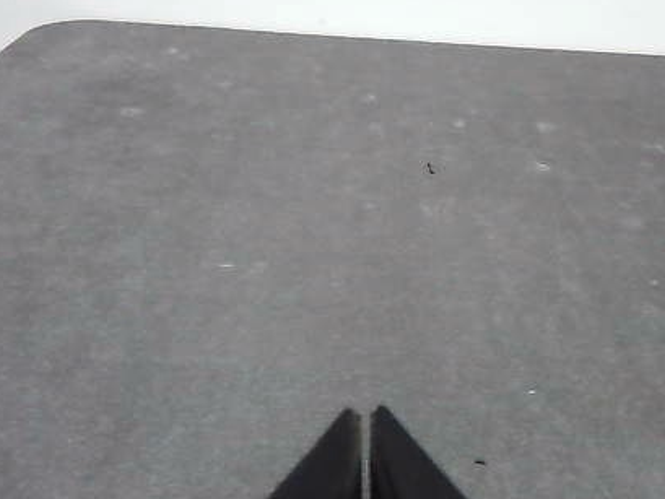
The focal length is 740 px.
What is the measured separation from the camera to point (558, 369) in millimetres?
314

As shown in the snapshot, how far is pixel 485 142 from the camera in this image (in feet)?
1.676

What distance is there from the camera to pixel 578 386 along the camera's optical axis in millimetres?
305

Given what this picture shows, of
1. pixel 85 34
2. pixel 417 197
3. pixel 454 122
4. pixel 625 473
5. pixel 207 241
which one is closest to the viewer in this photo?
pixel 625 473

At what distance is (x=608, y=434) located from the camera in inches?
11.13

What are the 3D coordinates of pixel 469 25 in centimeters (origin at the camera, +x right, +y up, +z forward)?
(12.8, 21.0, 68.7)

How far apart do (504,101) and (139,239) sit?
0.326m

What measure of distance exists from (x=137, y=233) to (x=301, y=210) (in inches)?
3.54

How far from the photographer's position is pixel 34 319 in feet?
1.078

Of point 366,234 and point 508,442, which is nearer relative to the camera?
point 508,442

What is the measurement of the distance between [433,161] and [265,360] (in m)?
0.220

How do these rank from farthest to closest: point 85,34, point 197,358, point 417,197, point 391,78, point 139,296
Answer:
point 85,34 > point 391,78 > point 417,197 > point 139,296 > point 197,358

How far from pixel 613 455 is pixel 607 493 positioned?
0.019 metres

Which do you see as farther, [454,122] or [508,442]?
[454,122]

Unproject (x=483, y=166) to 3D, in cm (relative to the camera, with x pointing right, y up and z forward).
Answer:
(9.9, 5.4, 47.8)

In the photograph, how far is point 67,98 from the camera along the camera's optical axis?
54.1 centimetres

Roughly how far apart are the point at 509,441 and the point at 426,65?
436mm

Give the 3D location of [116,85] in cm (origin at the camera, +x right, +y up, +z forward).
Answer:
(-16.3, 12.4, 56.8)

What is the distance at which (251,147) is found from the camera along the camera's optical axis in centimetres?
48.7

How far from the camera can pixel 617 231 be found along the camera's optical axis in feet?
1.363

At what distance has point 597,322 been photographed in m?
0.343

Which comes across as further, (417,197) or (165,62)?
(165,62)

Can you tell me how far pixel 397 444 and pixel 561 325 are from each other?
253 millimetres
